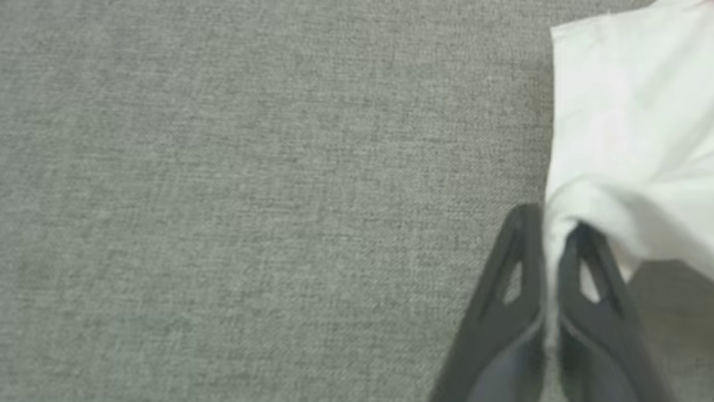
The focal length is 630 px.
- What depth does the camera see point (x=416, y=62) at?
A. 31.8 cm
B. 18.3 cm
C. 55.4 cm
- B.
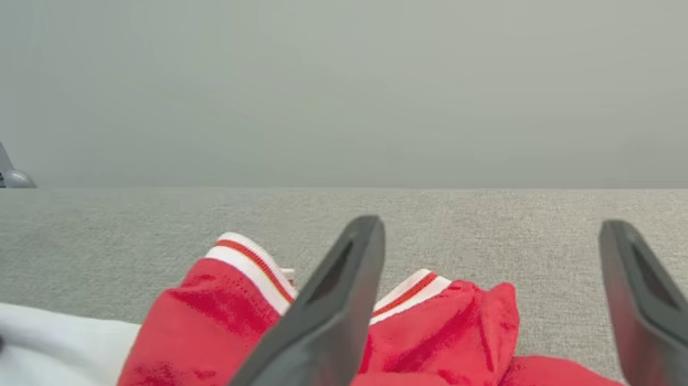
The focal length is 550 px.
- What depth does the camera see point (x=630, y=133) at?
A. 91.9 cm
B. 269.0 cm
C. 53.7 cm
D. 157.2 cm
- C.
